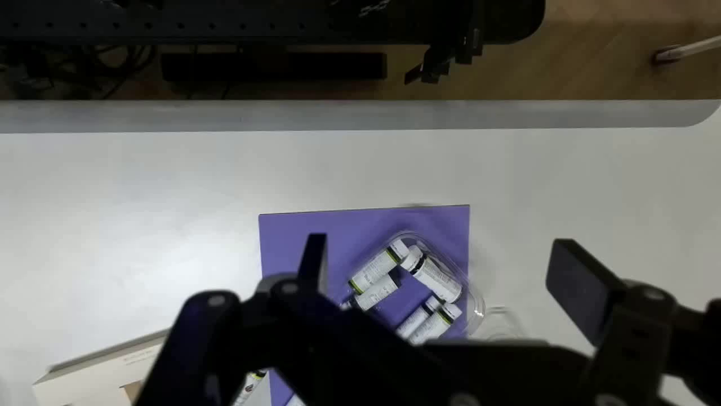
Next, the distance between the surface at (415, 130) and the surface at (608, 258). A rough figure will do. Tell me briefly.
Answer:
Best guess: 32 centimeters.
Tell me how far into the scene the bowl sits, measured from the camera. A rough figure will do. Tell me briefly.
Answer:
Somewhere near 54 centimeters.
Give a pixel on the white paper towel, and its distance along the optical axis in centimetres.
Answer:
I can't spot any white paper towel.
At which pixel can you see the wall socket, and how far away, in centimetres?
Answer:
I don't see the wall socket anywhere in the frame.
